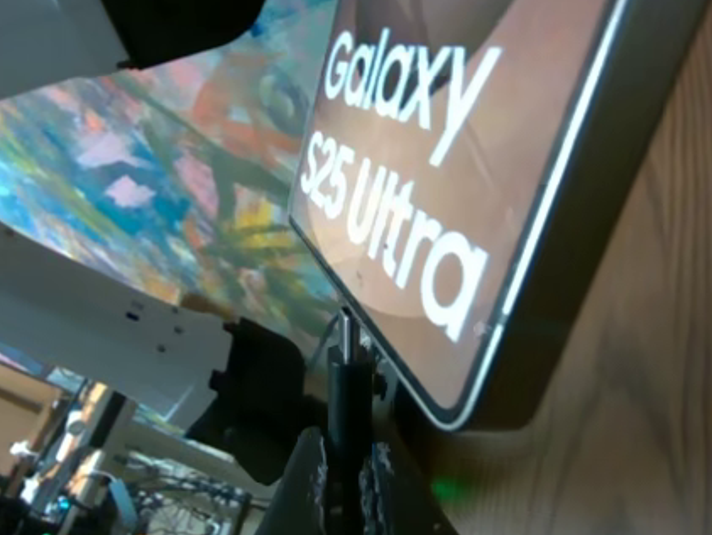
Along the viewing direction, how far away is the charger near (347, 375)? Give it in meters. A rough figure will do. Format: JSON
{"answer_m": 0.09}

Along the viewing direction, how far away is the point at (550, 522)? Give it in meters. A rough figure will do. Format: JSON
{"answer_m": 0.31}

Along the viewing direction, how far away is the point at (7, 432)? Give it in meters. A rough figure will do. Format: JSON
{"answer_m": 3.28}

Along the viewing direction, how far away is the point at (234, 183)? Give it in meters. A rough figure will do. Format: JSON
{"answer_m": 1.15}

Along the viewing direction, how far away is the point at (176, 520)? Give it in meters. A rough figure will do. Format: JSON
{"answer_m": 2.90}

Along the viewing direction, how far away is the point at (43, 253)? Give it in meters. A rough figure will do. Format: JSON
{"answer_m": 0.32}

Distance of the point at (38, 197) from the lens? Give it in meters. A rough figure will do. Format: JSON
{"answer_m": 1.41}

